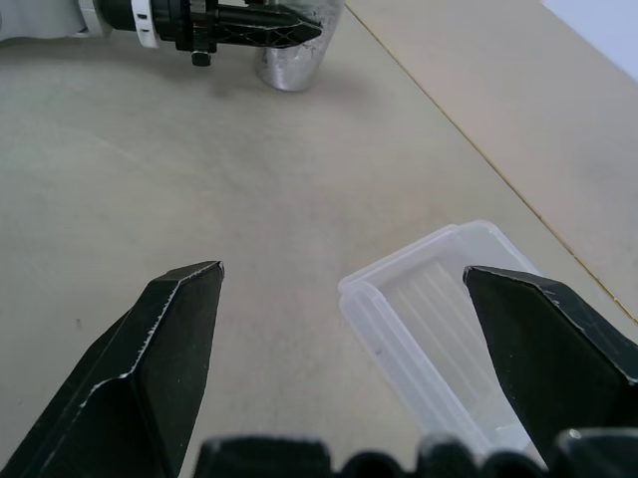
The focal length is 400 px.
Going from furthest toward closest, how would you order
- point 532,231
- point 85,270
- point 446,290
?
1. point 532,231
2. point 446,290
3. point 85,270

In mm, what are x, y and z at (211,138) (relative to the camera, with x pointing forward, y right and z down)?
(266, -69, -66)

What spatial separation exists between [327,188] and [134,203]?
0.400 ft

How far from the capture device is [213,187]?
0.244 m

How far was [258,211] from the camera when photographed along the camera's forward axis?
9.60 inches

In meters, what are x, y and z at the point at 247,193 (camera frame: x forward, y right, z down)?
(0.249, -0.042, -0.027)

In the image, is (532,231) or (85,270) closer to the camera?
(85,270)

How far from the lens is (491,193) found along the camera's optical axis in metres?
0.322

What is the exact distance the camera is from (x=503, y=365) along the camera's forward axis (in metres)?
0.087

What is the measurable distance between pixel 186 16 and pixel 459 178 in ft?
0.755

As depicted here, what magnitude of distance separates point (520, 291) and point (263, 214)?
182 mm

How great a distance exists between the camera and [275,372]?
194 mm

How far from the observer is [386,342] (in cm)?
19.2

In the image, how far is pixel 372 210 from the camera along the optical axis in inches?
10.68

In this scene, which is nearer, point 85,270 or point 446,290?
point 85,270

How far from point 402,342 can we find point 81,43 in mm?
295

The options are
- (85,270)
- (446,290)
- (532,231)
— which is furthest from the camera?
(532,231)

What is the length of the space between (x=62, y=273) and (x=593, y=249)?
1.226 feet

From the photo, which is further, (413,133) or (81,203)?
(413,133)

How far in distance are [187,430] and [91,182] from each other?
19.0 centimetres

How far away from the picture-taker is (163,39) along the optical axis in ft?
0.866

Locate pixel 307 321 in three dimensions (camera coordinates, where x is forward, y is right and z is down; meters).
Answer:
(0.214, -0.003, 0.046)

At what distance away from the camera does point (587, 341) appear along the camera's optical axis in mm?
63
